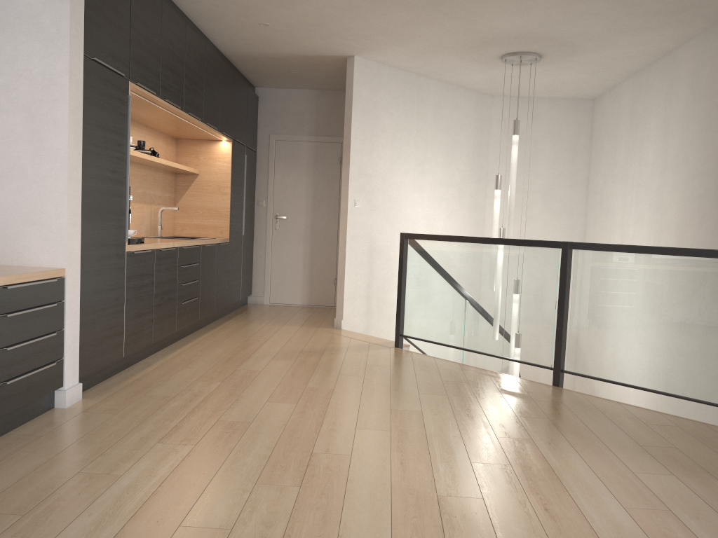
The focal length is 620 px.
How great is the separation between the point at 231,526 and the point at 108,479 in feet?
2.12

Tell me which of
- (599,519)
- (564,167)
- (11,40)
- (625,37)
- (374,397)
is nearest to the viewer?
(599,519)

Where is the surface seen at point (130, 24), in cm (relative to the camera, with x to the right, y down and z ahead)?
(-144, -155, 394)

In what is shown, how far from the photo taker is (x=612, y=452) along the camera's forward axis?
119 inches

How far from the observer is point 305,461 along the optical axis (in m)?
2.72

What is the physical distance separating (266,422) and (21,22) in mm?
2422

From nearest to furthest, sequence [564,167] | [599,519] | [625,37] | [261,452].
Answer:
[599,519], [261,452], [625,37], [564,167]

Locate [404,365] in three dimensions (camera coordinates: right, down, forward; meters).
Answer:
(0.34, 0.73, 4.74)

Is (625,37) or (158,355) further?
(625,37)

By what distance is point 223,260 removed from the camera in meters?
6.43

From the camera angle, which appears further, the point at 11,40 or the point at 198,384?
the point at 198,384

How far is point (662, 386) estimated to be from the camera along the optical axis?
12.4ft

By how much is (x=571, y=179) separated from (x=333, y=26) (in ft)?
12.5

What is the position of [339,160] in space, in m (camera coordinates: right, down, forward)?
(-0.24, -1.35, 7.73)

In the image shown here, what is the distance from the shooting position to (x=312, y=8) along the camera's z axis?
15.7ft

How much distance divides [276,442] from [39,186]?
182 centimetres

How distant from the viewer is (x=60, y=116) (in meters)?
3.23

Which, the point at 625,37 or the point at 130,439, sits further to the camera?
the point at 625,37

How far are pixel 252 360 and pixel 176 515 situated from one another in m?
2.50

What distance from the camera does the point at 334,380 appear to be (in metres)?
4.19

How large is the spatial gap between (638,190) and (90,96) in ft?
16.2

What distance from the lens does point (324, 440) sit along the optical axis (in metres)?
3.01

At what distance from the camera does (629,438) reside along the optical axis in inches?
128
